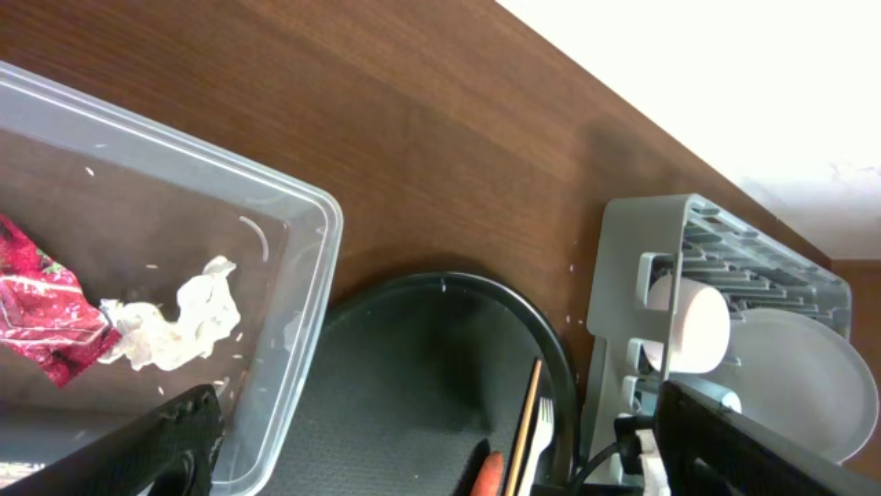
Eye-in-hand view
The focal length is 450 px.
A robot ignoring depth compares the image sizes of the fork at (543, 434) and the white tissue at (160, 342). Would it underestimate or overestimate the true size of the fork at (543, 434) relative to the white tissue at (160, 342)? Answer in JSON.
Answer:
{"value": "underestimate"}
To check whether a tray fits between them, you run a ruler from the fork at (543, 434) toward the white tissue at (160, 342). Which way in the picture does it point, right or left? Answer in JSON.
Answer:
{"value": "left"}
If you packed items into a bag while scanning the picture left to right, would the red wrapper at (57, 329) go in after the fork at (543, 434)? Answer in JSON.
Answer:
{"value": "no"}
